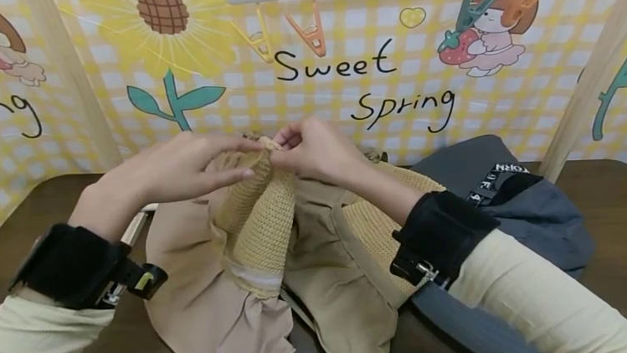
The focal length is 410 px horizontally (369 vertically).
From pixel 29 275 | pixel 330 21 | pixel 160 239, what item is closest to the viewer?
pixel 29 275

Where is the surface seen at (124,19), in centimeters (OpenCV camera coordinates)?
(-21.9, -20.3, 46.3)

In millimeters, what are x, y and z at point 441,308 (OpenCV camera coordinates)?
(139, 159, 455)

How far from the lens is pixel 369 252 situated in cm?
48.1

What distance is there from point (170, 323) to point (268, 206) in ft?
0.629

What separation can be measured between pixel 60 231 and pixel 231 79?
310 mm

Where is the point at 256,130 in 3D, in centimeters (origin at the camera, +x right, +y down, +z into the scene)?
(-8.5, -7.6, 60.2)

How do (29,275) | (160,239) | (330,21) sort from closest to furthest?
(29,275) < (330,21) < (160,239)

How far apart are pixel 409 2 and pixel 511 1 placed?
113 mm

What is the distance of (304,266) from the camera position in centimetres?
50.1

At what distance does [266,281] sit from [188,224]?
172 millimetres

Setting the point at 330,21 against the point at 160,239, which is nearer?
the point at 330,21

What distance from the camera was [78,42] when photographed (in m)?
0.485

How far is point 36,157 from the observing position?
664 mm

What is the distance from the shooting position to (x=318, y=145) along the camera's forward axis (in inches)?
14.49

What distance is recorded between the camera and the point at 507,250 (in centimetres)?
28.9

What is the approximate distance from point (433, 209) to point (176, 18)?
36.9 cm

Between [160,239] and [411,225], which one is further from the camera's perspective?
[160,239]

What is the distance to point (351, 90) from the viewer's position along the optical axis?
565 millimetres

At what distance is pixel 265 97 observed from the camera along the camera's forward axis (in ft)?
1.832

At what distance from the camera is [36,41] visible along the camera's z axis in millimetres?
471

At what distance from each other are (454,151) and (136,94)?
49.4 cm
